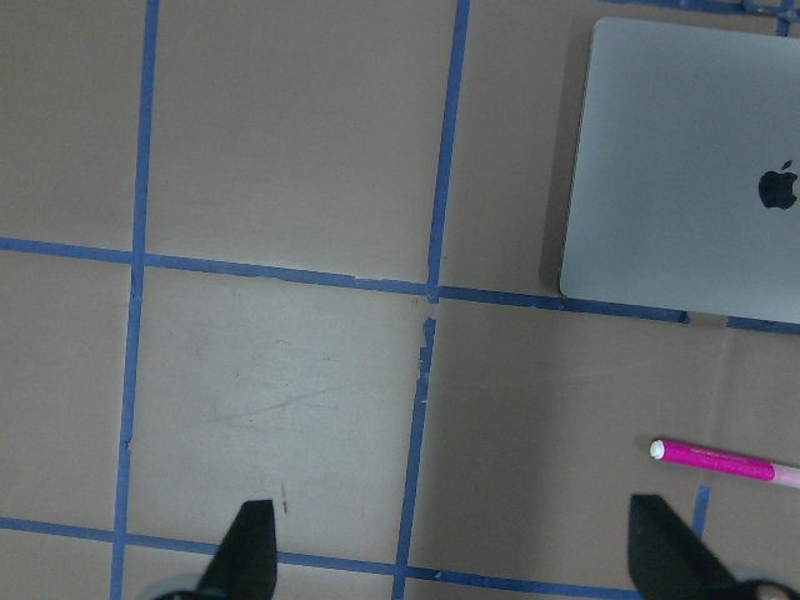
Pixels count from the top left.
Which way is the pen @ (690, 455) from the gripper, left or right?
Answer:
Right.
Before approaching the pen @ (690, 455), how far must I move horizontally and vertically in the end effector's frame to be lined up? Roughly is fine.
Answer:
Right by 22cm, down by 10cm.
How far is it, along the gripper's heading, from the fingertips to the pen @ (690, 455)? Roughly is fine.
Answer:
~30cm.
